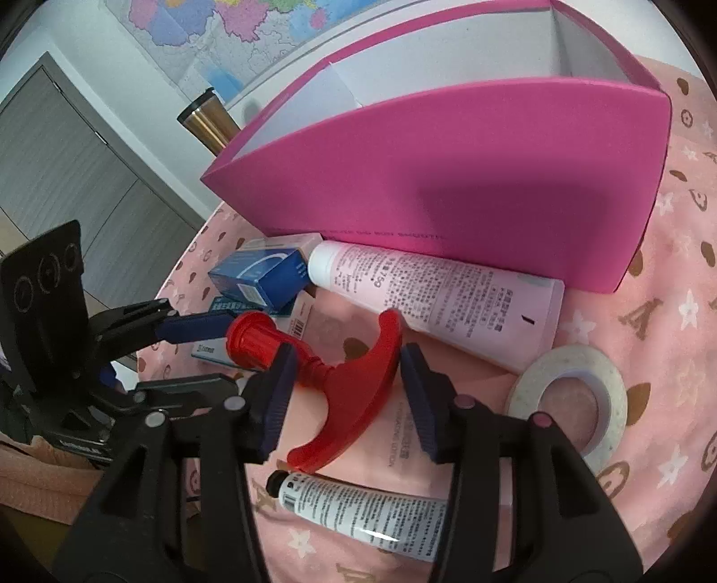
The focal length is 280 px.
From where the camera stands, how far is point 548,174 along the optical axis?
0.213ft

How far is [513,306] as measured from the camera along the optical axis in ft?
0.35

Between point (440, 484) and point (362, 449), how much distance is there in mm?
36

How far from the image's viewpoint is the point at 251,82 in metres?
0.41

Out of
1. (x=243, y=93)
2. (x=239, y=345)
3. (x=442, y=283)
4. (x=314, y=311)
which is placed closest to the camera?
(x=442, y=283)

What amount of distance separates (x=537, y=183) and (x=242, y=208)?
0.21 metres

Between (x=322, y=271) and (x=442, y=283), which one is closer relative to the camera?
(x=442, y=283)

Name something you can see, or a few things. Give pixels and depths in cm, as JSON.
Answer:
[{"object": "tape roll", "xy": [569, 404], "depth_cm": 7.8}, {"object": "curved T-handle", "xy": [359, 386], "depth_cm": 10.4}, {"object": "magenta box", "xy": [448, 180], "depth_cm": 9.3}, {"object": "small white tube", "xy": [359, 516], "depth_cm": 8.5}, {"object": "pink lotion tube", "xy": [426, 296], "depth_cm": 12.6}]

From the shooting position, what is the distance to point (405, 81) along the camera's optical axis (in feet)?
0.86

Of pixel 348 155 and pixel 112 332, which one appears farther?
pixel 112 332

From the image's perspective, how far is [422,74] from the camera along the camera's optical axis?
24.4 cm

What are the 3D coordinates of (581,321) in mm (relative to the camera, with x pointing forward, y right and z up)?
(94, 110, -18)

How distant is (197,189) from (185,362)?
119.4 cm

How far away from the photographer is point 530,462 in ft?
0.16

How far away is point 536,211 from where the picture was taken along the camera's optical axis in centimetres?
8.2

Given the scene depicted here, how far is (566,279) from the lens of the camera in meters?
0.10

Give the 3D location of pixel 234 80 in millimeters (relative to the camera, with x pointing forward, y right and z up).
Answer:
(424, -235, 416)

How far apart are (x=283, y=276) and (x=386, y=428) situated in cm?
11.3
